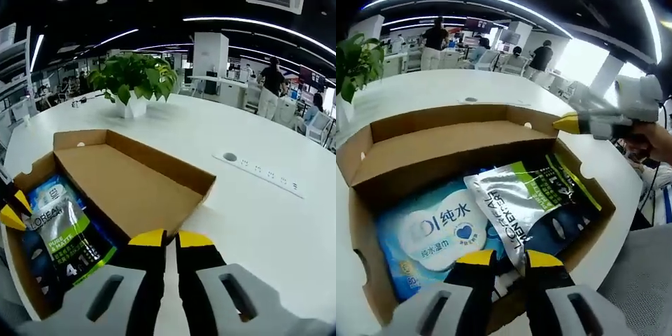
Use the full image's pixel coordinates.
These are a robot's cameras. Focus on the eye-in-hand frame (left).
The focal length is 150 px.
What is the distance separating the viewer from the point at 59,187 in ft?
0.77

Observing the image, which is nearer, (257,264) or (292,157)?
(257,264)

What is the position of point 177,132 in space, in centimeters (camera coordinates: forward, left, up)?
(49.2, -3.2, 12.0)

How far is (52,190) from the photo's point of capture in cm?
22.7

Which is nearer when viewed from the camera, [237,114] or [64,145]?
[64,145]

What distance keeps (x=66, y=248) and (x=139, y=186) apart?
5.50 inches

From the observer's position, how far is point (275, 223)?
0.22m

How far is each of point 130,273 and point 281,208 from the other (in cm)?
32.5

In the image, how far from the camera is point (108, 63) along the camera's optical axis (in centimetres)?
39.7

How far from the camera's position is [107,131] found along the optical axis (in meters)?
0.35

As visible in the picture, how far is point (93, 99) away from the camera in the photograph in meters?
1.00

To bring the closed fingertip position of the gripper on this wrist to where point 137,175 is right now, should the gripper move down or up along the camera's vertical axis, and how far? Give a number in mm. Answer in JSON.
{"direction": "up", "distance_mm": 41}

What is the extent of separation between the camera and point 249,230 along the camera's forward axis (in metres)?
0.21

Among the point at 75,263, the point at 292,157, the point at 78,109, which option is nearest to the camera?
the point at 75,263

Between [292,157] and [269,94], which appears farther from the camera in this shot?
[269,94]

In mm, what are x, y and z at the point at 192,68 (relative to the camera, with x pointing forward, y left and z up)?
(4554, -891, 3727)

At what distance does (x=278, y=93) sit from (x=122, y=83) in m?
2.48

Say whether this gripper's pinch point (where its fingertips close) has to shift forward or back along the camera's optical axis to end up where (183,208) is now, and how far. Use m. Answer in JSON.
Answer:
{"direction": "forward", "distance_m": 0.065}

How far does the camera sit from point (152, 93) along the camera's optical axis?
0.53 meters

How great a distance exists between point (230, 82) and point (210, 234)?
3212 millimetres

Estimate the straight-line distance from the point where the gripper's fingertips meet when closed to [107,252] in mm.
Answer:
90

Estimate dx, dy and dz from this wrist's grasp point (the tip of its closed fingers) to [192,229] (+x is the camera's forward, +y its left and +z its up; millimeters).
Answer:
(98, -27, -48)

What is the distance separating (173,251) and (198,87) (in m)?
4.91

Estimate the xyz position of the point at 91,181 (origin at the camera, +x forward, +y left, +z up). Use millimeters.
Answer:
(200, 114, -21)

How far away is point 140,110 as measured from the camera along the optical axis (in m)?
0.61

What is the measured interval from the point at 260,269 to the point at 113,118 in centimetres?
71.8

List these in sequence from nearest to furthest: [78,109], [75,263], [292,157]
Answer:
[75,263] < [292,157] < [78,109]
